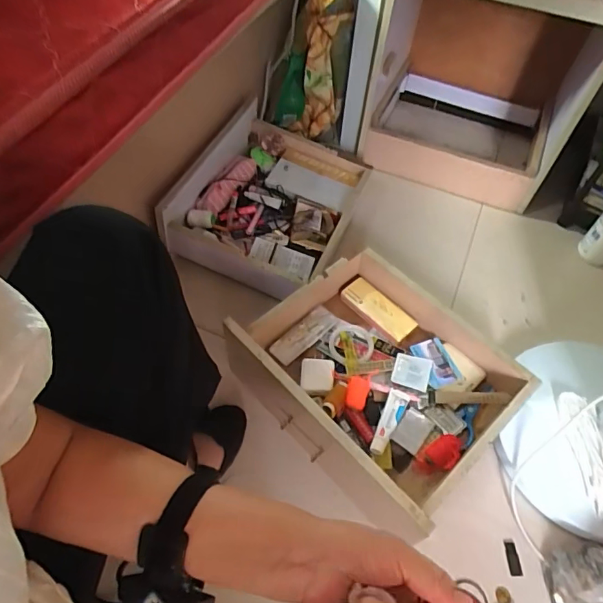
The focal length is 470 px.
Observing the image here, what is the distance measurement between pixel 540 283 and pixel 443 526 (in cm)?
58.5

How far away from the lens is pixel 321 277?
81.9 cm

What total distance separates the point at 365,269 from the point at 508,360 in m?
0.282

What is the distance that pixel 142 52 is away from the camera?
62.1 centimetres

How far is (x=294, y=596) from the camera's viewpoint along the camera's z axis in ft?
1.054

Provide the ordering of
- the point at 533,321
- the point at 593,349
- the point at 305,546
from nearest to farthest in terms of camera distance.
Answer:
1. the point at 305,546
2. the point at 593,349
3. the point at 533,321

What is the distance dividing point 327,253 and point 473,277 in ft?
1.015

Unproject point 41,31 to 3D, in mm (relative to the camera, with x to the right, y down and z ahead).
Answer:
(-289, -301, 524)

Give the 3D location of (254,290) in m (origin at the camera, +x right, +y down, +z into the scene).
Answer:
(-0.091, -0.021, 0.909)

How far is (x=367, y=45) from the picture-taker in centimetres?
99.7

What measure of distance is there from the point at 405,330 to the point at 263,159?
0.522 metres

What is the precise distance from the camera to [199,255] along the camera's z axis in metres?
0.886

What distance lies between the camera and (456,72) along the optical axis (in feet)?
4.004

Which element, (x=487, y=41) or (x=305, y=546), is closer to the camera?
(x=305, y=546)

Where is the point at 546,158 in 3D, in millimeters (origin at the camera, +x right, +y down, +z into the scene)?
(519, -304, 996)

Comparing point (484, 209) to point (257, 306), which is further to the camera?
point (484, 209)

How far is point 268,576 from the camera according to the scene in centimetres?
32.3

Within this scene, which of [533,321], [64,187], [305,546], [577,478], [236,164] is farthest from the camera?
[236,164]

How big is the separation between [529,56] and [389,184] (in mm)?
440

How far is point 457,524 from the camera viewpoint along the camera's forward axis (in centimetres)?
71.3

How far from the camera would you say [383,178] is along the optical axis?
109.8cm

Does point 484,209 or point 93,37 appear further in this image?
point 484,209

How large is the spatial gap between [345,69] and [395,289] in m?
0.550
